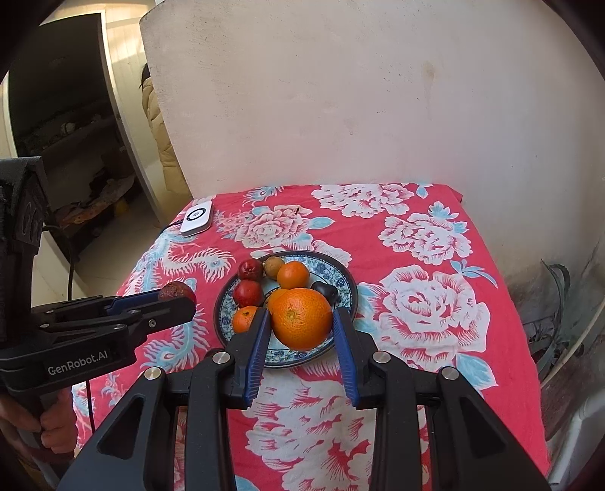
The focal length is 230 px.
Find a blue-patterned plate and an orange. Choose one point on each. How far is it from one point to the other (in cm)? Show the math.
Blue-patterned plate: pixel (326, 270), depth ≈ 25.8 cm
Orange: pixel (301, 314), depth ≈ 11.0 cm
Offset across the image ≈ 2.9 cm
Depth offset = 25.8 - 11.0 = 14.8 cm
Distance = sqrt(offset across the image^2 + depth offset^2) = sqrt(2.9^2 + 14.8^2) = 15.1 cm
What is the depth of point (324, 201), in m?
0.39
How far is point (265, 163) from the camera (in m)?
0.42
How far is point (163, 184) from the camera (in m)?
1.35
